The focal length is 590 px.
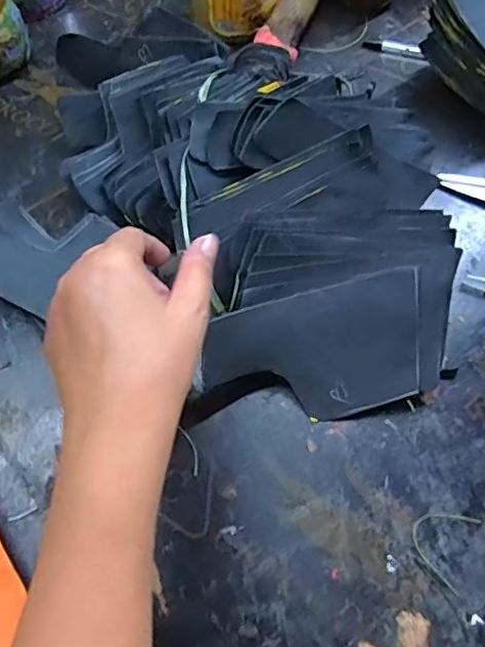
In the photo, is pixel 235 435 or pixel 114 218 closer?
pixel 235 435

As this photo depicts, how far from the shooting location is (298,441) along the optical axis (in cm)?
37.7

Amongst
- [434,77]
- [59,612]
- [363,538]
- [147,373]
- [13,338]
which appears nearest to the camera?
[59,612]

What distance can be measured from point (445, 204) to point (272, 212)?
14.7cm

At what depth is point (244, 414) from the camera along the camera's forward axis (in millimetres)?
384

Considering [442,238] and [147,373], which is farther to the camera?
[442,238]

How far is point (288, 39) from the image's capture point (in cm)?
47.8

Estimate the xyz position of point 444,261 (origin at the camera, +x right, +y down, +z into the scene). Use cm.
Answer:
(12.8, -4.0, 37.4)

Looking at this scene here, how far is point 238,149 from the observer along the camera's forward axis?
1.319ft

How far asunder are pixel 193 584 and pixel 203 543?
0.022 m

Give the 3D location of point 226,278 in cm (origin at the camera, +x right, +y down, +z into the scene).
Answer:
(-1.0, -2.9, 38.1)

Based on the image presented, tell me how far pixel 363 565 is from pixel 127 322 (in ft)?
0.634

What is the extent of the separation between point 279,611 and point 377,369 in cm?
14.9

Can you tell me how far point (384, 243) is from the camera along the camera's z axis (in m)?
0.383

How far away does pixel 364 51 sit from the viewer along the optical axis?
1.659ft

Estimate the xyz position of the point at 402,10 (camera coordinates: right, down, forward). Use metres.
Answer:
(0.145, -0.284, 0.518)

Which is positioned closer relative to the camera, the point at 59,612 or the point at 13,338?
the point at 59,612

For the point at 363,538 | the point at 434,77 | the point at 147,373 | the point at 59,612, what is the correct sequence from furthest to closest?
the point at 434,77 > the point at 363,538 > the point at 147,373 > the point at 59,612

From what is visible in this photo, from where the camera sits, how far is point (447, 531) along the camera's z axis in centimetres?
35.4

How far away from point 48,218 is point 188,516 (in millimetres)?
244

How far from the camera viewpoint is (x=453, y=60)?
1.472 feet

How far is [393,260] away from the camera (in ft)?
1.238

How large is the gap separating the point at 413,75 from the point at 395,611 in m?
0.403
